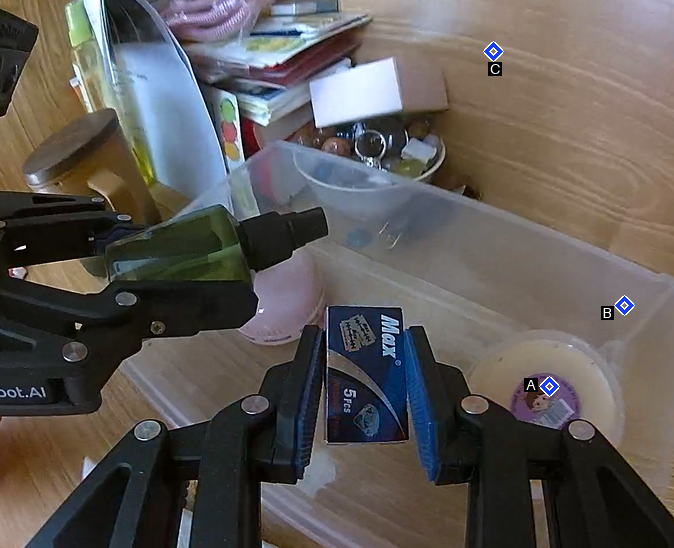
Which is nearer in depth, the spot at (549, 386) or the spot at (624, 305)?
the spot at (549, 386)
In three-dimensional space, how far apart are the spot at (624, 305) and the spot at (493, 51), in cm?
18.2 cm
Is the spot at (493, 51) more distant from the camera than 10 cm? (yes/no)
yes
